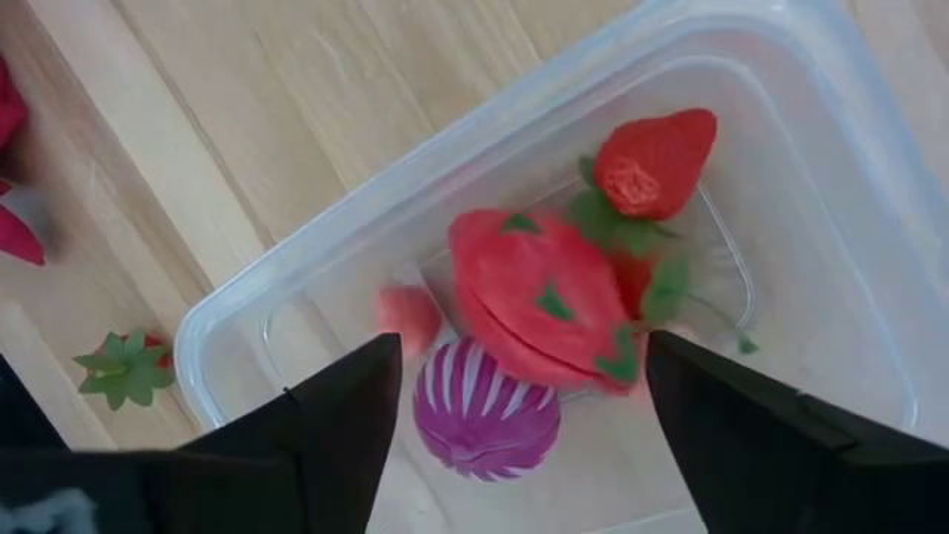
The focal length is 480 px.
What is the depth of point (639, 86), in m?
0.159
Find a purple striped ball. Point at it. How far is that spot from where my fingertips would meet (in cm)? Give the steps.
Where the fingertips would meet: at (522, 351), depth ~ 10.9 cm
Purple striped ball: at (485, 404), depth ~ 16.0 cm
Ahead = object depth - fingertip depth = 16.0 - 10.9 = 5.1 cm
Right of the fingertips ~ -0.7 cm
Down from the fingertips ~ 2.7 cm
Total distance = sqrt(ahead**2 + right**2 + down**2) = sqrt(5.1**2 + (-0.7)**2 + 2.7**2) = 5.8 cm
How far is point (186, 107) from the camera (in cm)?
21.5
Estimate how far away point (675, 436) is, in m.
0.092
